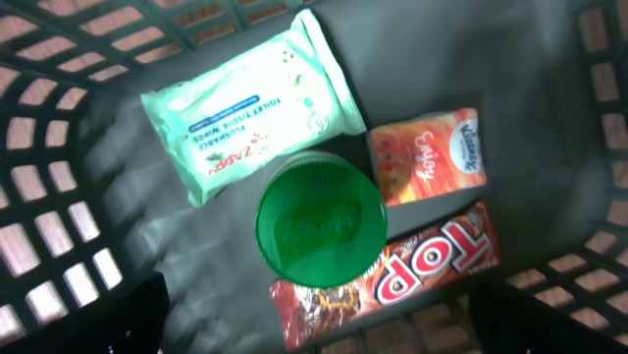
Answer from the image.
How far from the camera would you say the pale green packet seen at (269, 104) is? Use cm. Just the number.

20.4

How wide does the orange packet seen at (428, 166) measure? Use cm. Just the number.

7.1

